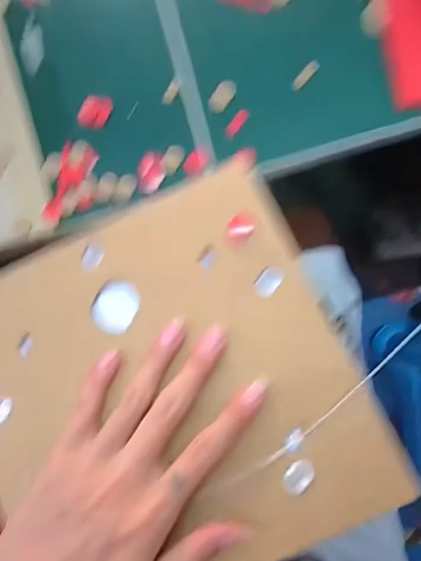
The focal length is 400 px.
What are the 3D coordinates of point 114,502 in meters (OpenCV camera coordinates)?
(-0.046, 0.109, 0.184)

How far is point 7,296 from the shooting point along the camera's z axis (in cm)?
25.1

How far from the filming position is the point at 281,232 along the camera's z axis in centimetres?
24.2

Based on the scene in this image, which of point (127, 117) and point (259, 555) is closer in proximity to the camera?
point (259, 555)

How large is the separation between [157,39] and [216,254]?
179mm

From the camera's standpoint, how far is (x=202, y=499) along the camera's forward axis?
20.4cm

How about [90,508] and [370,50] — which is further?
[370,50]

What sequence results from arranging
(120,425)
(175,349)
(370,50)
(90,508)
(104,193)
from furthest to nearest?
(370,50) → (104,193) → (175,349) → (120,425) → (90,508)

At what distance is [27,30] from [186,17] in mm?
118

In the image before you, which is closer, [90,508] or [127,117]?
[90,508]

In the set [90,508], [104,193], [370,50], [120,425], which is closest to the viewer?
[90,508]

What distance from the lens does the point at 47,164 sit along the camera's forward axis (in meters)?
0.31

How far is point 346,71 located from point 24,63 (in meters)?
0.24

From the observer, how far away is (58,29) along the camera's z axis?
324mm

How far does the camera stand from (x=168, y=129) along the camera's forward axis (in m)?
0.31

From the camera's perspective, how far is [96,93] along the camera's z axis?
314 millimetres

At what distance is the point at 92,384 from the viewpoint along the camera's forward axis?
0.728ft

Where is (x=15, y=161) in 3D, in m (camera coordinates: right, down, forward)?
(-0.144, -0.085, 0.312)

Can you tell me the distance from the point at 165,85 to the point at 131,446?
252mm

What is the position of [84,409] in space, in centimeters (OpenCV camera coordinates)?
(-7.0, 7.3, 21.6)

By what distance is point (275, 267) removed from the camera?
9.47 inches

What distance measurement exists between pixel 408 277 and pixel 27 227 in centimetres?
98.5

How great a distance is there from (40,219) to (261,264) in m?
0.17
